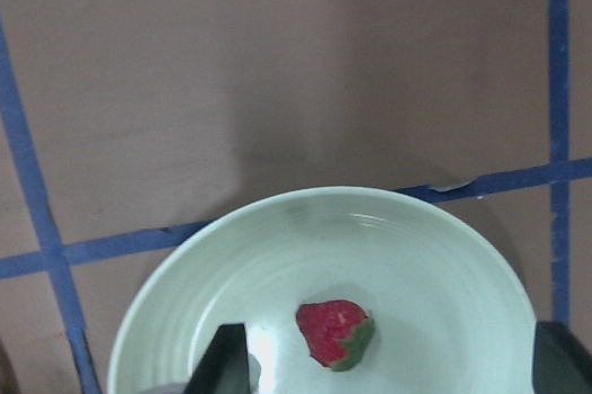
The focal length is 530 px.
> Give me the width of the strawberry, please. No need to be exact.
The real width of the strawberry is roughly 3 cm.
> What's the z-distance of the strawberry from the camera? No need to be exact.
The depth of the strawberry is 23 cm.
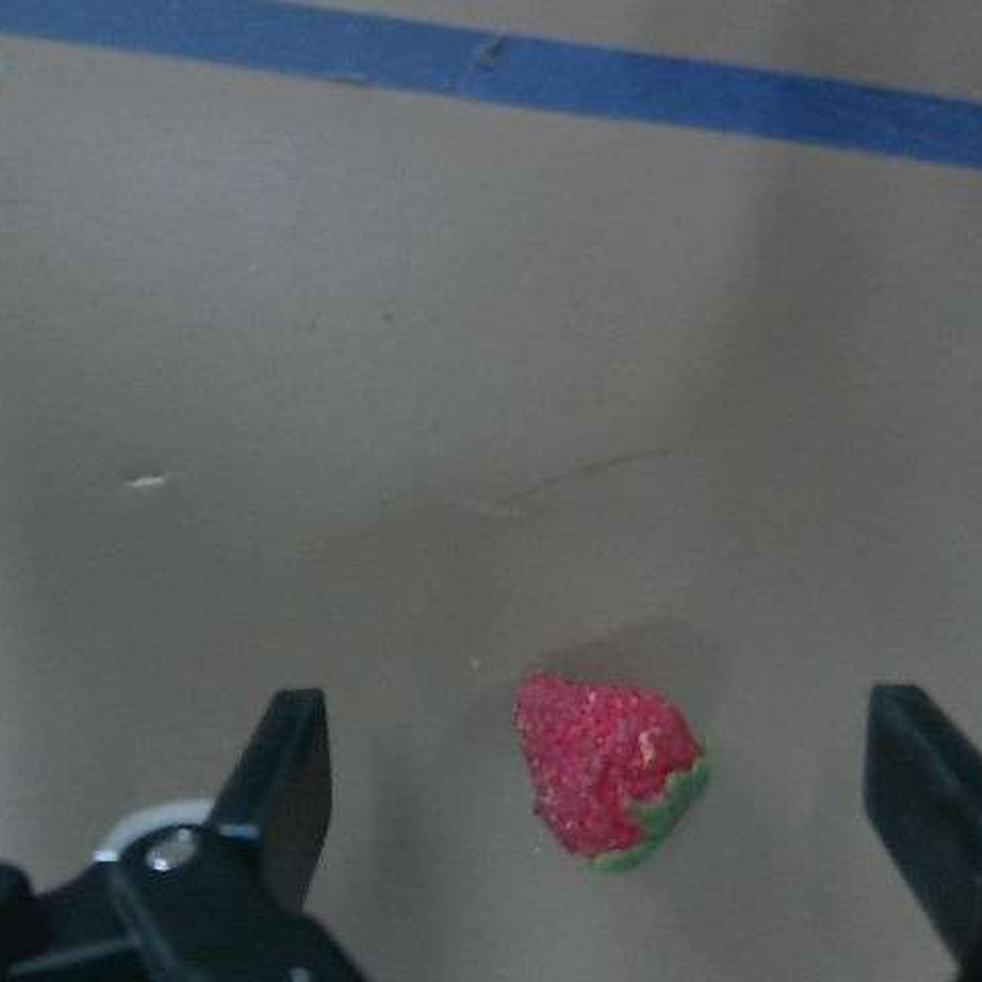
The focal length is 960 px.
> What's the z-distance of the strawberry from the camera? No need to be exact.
The depth of the strawberry is 16 cm.
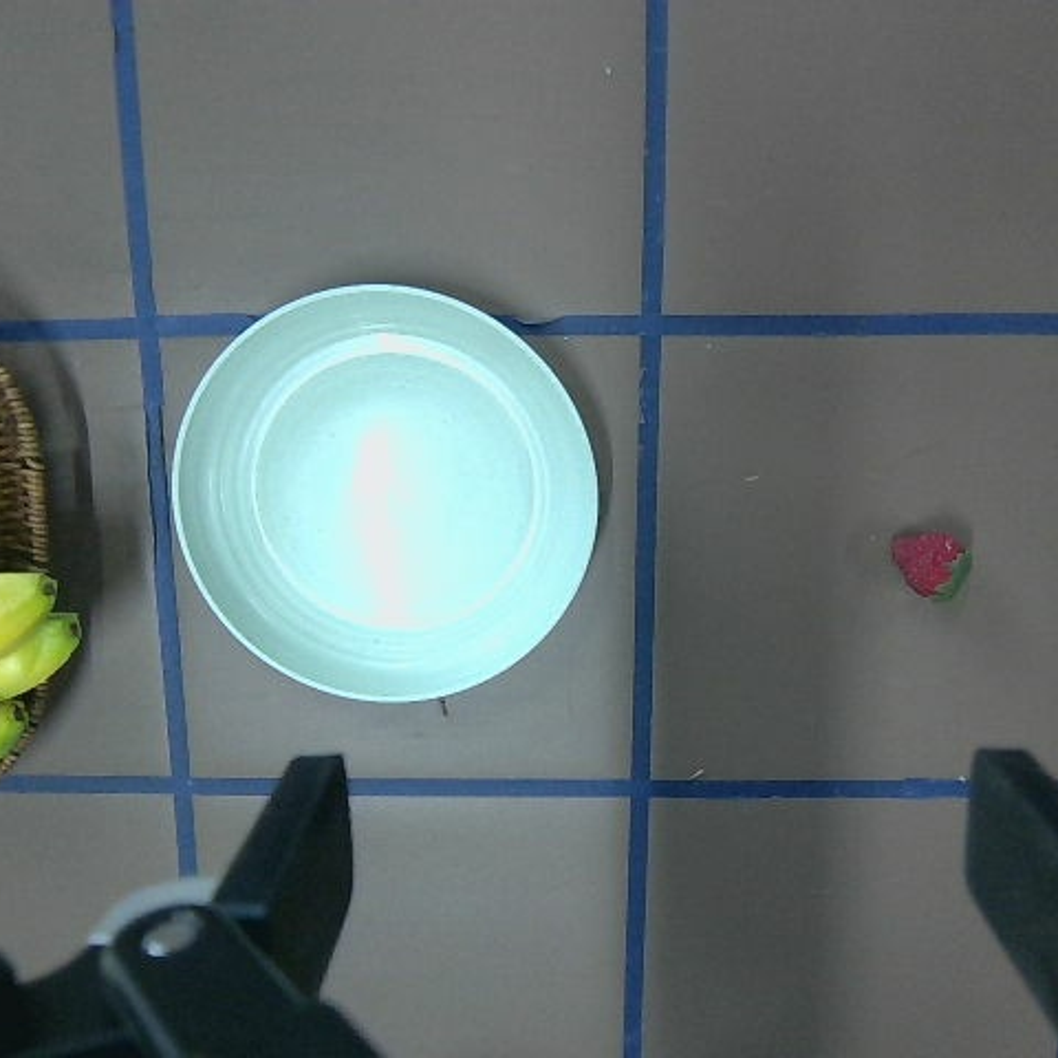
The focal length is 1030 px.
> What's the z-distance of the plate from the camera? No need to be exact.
The depth of the plate is 50 cm.
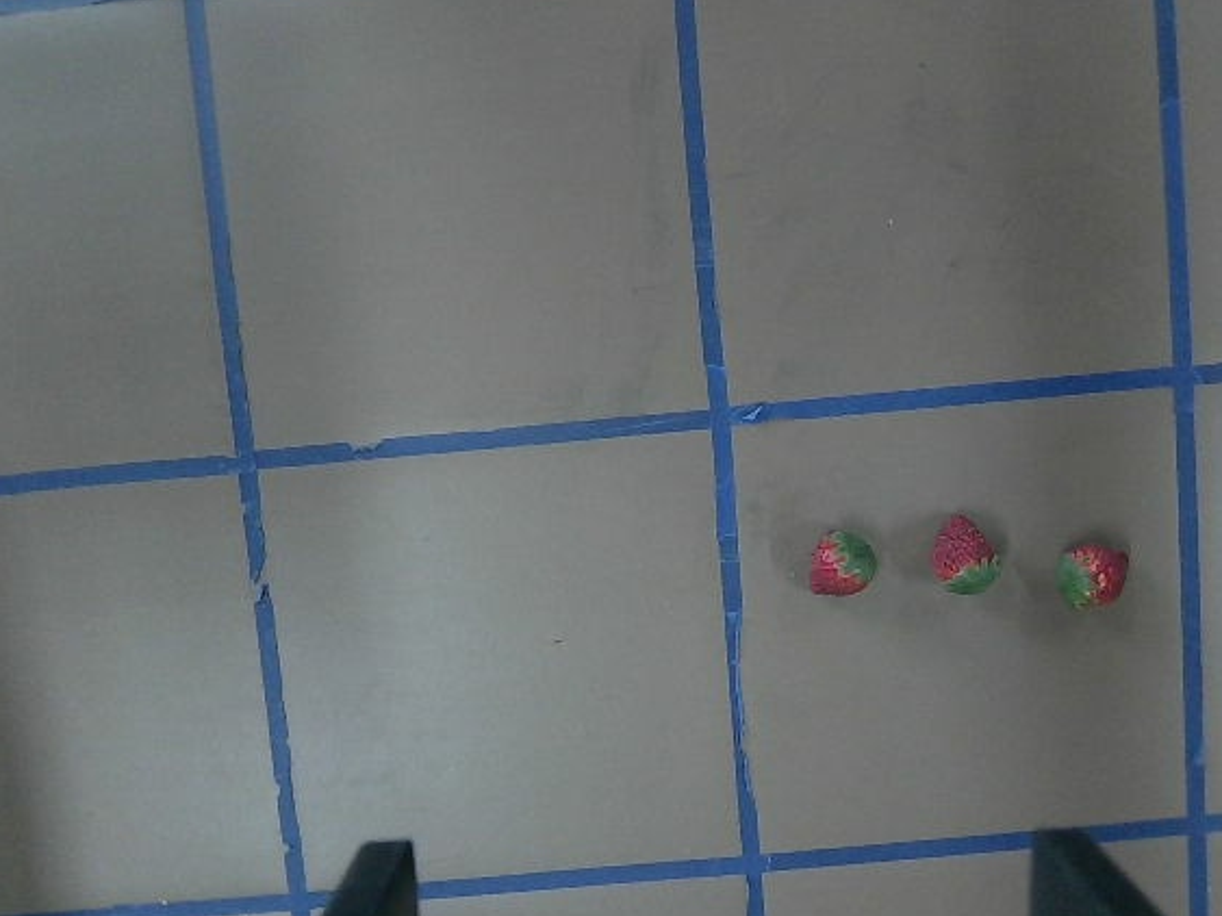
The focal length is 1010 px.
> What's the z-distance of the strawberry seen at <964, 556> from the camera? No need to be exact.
The depth of the strawberry seen at <964, 556> is 49 cm.
